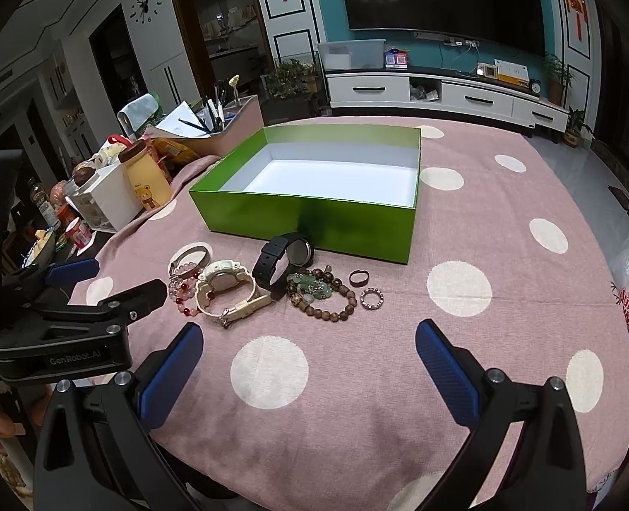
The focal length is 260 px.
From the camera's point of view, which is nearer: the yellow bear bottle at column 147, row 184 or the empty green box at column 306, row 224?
The empty green box.
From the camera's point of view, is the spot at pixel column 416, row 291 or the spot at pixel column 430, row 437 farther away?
The spot at pixel column 416, row 291.
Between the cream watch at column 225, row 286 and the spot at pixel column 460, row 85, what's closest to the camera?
The cream watch at column 225, row 286.
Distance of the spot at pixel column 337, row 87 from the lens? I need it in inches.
61.6 inches.
